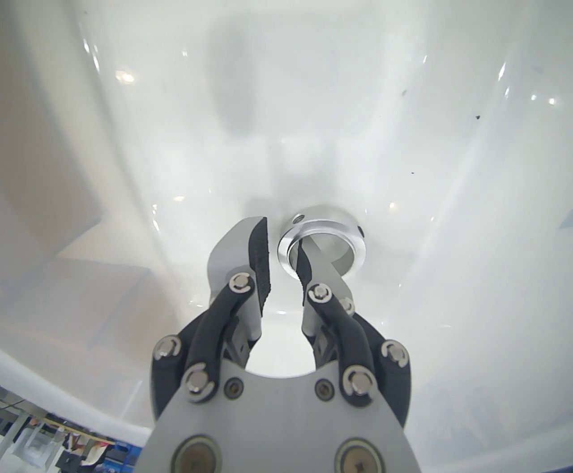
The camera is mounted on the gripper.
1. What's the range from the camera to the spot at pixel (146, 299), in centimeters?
roughly 16.3 centimeters
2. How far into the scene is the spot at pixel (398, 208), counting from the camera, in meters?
roughly 0.112 meters
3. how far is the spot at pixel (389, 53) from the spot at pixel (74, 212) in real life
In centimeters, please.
roughly 17.8 centimeters
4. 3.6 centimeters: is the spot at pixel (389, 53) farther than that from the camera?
yes
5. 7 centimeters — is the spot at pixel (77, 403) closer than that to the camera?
no
